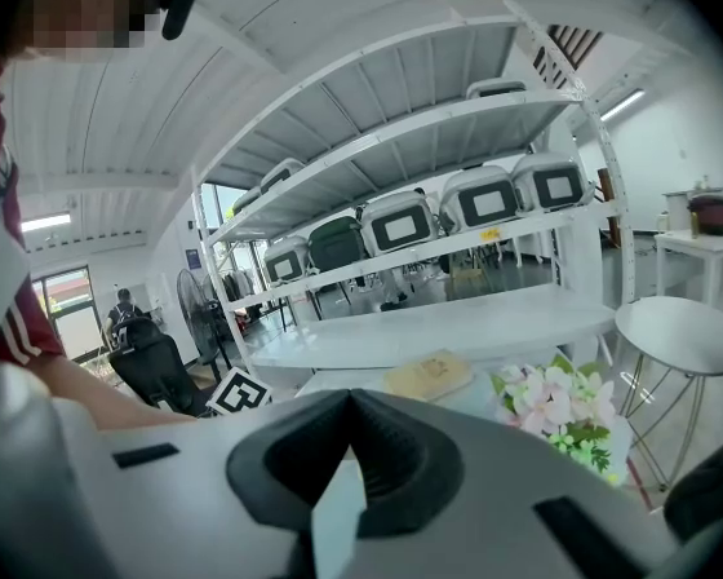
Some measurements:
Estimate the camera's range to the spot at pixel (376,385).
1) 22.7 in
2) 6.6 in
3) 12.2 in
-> 1
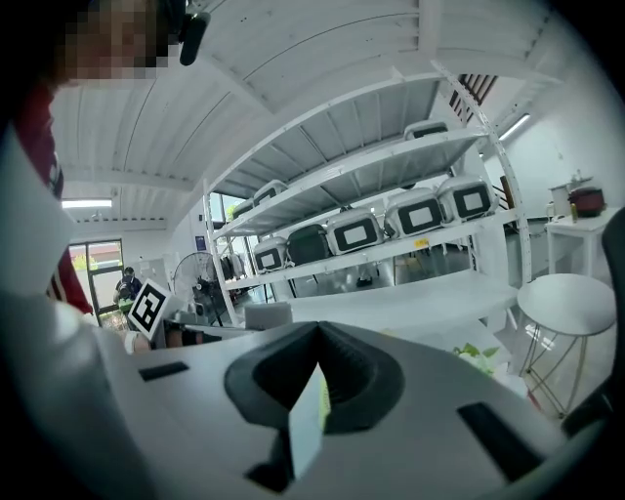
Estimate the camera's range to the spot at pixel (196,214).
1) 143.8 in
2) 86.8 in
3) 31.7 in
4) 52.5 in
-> 1
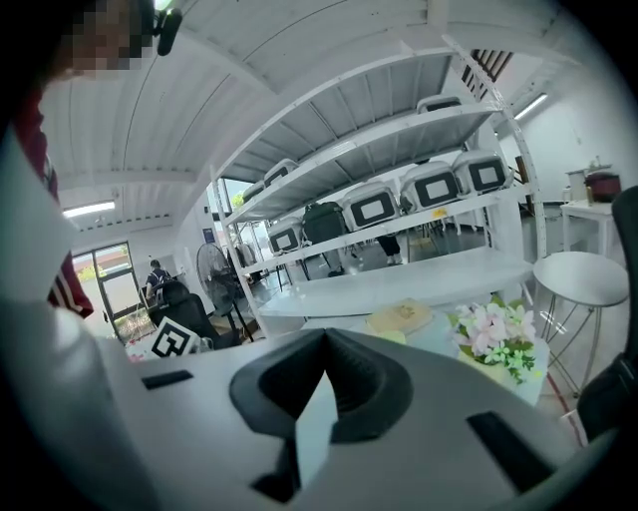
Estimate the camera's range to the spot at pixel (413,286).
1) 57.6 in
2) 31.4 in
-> 2
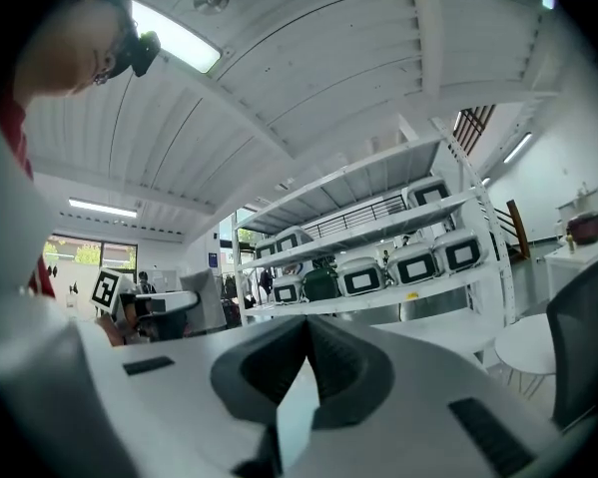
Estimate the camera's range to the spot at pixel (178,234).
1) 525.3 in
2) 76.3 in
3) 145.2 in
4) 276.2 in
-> 3
